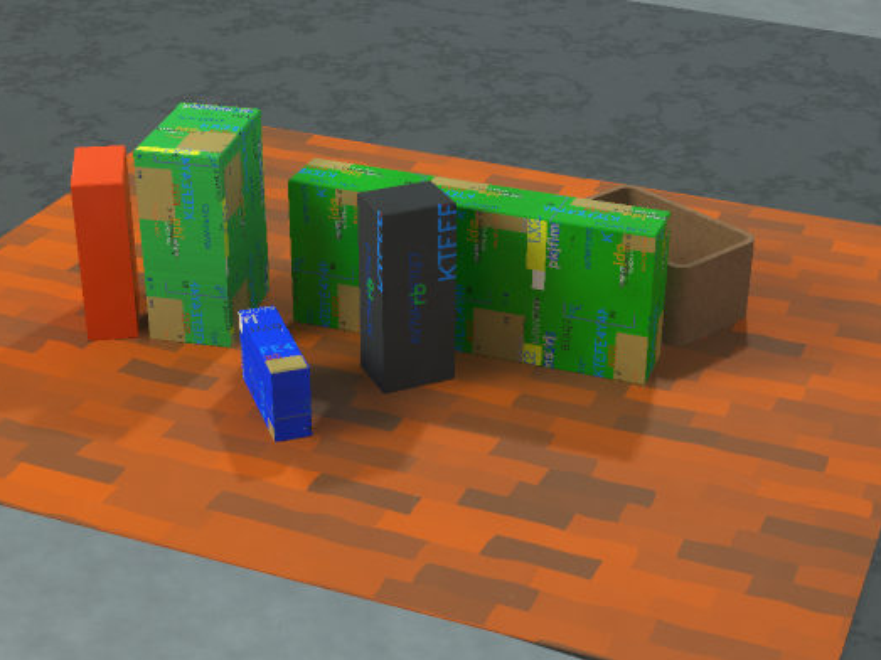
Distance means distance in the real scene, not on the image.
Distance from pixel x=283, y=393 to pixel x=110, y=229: 0.136 meters
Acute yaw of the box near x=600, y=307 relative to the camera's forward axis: 70°
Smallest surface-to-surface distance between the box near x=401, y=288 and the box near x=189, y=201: 0.068 meters
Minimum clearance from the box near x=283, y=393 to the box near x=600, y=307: 0.051 meters
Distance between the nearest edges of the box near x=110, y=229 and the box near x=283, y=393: 0.069 meters
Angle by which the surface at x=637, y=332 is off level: 90°
